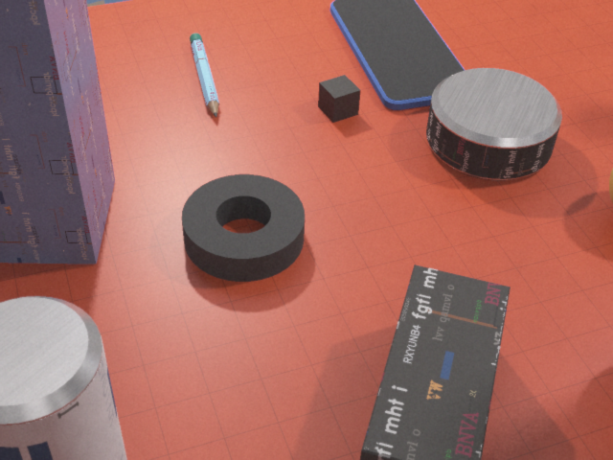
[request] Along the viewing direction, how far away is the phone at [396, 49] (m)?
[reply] 0.655
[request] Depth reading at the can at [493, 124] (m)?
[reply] 0.548
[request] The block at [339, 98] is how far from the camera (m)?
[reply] 0.588
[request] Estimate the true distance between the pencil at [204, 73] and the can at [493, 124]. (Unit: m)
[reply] 0.210
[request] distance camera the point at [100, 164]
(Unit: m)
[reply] 0.503
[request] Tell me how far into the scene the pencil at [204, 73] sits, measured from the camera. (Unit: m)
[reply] 0.623
